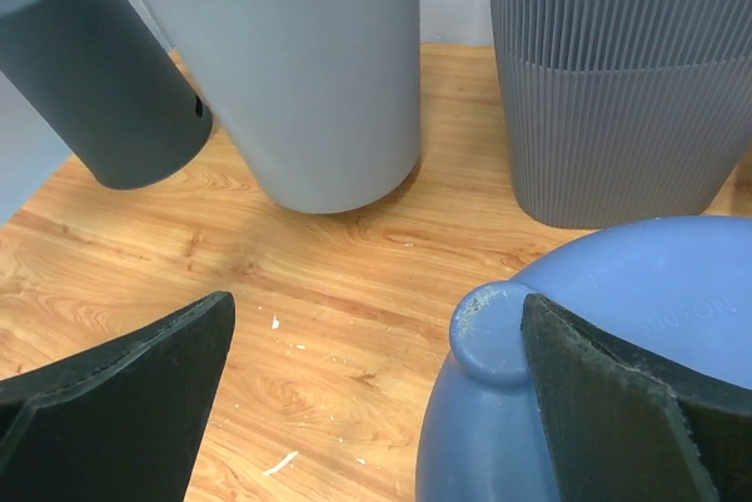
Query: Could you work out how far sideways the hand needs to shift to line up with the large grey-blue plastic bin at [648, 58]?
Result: right 6.6 inches
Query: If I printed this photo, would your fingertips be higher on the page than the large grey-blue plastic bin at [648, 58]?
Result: no
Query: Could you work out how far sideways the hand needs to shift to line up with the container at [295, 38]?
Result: left 2.5 inches
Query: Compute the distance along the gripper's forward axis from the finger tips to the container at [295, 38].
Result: 9.6 inches
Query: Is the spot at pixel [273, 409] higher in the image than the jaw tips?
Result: no
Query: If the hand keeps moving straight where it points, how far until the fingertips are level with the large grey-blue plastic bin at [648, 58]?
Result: 8.2 inches
